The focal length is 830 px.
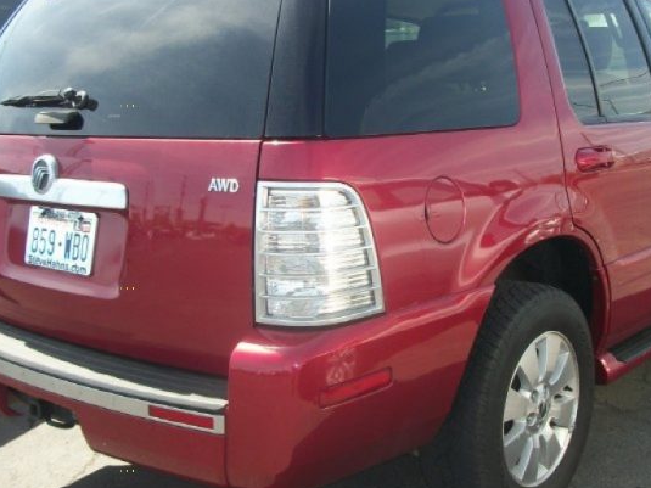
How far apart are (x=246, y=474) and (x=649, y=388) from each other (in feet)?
8.33

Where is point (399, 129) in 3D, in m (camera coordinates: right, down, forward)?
(0.21, -0.33, 2.36)

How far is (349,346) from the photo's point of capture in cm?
216

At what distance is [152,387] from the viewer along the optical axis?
2.32 metres

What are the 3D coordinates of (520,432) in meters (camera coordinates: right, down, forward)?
(0.66, 0.64, 2.82)

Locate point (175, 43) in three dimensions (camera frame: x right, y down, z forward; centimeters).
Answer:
(-44, -59, 246)

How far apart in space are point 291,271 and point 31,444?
209cm

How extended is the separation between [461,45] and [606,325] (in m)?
1.32

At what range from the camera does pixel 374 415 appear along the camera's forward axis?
2.29 m

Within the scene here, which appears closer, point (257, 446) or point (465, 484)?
point (257, 446)

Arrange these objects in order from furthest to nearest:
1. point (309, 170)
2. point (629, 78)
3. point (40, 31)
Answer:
point (629, 78), point (40, 31), point (309, 170)

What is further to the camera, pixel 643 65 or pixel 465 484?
pixel 643 65

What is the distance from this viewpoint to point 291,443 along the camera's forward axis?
2.15 metres

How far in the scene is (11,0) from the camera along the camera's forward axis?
6.49m

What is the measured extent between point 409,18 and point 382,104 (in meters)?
0.38

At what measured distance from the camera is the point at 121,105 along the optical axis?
251cm

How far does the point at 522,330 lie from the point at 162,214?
1198 millimetres

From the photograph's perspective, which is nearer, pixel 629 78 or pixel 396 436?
pixel 396 436

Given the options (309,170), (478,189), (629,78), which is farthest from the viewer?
(629,78)

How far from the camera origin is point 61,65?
2.77m

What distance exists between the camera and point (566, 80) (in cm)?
306

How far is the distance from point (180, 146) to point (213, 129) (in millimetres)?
111

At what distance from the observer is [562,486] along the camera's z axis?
2.98 metres
